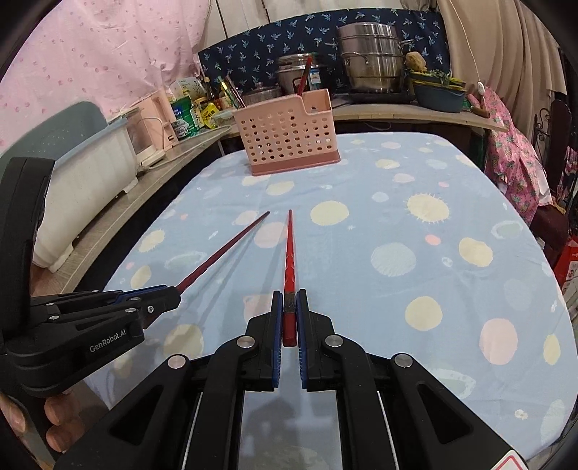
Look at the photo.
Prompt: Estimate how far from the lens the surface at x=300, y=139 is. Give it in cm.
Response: Its depth is about 38.9 cm.

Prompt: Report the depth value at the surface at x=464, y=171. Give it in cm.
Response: The depth is 30.7 cm.

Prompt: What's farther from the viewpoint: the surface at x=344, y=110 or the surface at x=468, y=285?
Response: The surface at x=344, y=110 is farther.

